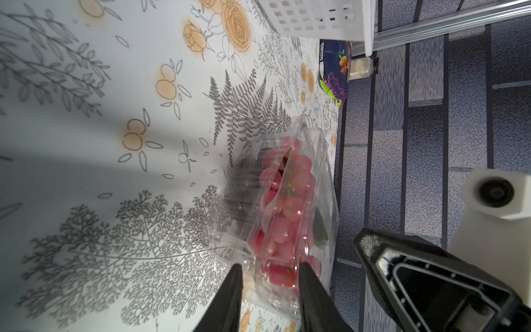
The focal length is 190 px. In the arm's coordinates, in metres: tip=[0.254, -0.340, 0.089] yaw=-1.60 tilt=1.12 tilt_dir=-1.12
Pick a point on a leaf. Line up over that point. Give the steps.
Leaf: at (109, 10)
Where the gripper would land: (179, 241)
Gap right in the image ≈ -0.036 m
Gap up in the image ≈ 0.121 m
Image right, in the arm's axes = (cos(yaw), sin(yaw)) = (cos(-1.60), sin(-1.60)) = (-0.029, -1.000)
Image up, in the arm's axes = (-sin(yaw), cos(yaw)) = (1.000, -0.029)
Move = gap right × image right + gap up × image up = -0.036 × (-0.029, -1.000) + 0.121 × (1.000, -0.029) = (0.122, 0.032) m
New position = tip + move = (0.254, -0.340) + (0.122, 0.032) = (0.376, -0.308) m
Length of the move = √(0.122² + 0.032²) = 0.126 m
Already lined up (within 0.02 m)? 0.126 ≥ 0.02, so no
